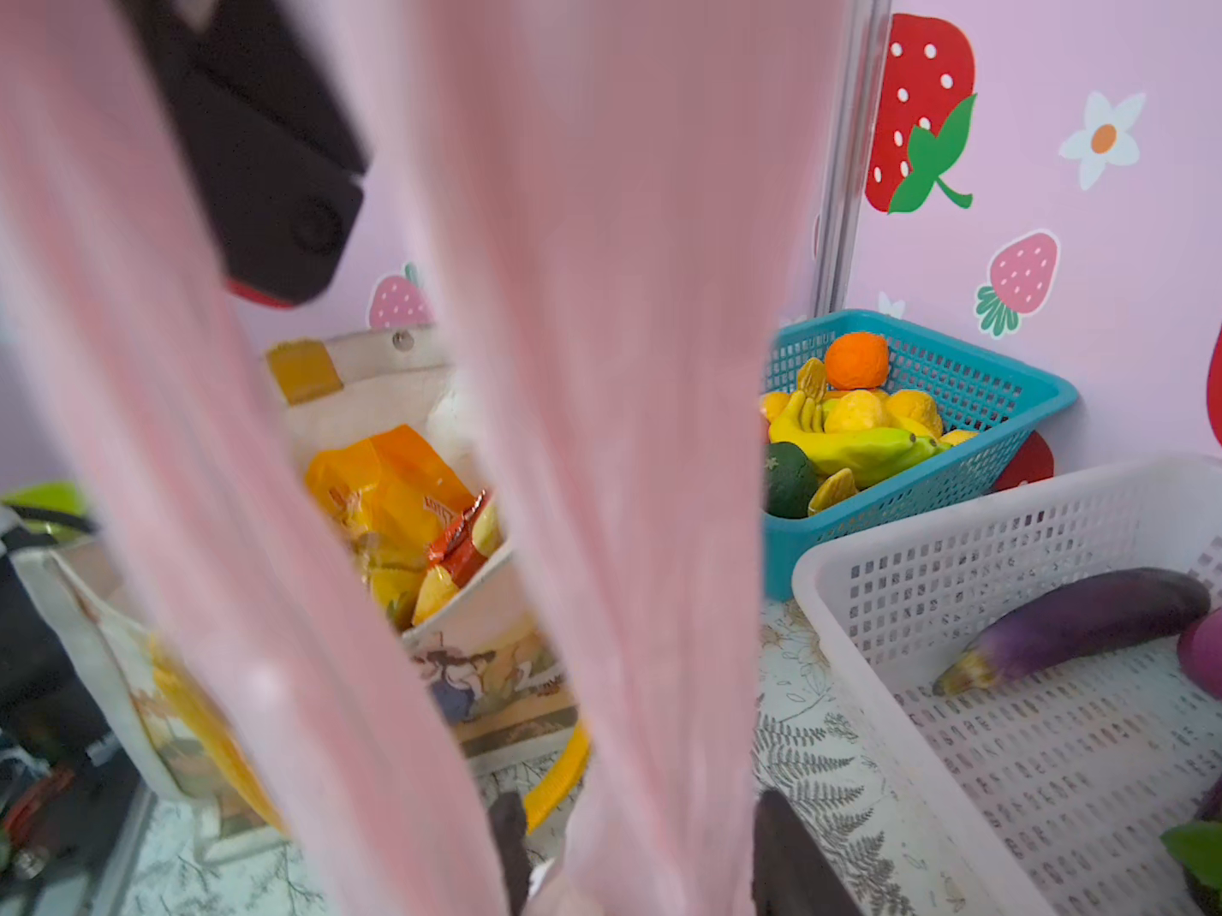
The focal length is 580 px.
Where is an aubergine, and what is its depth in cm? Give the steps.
Pixel: (1108, 611)
Edges: (962, 655), (1203, 585)
Apparent size = sqrt((1203 - 962)^2 + (655 - 585)^2) = 251 px
Actual size ≈ 17.5 cm
Distance from the camera = focal length * actual size / apparent size = 580 * 17.5 / 251 = 40.4 cm
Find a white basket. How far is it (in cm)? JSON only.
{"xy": [1057, 768], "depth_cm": 34.4}
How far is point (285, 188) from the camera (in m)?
0.08
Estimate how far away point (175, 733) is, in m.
0.26
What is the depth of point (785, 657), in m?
0.43
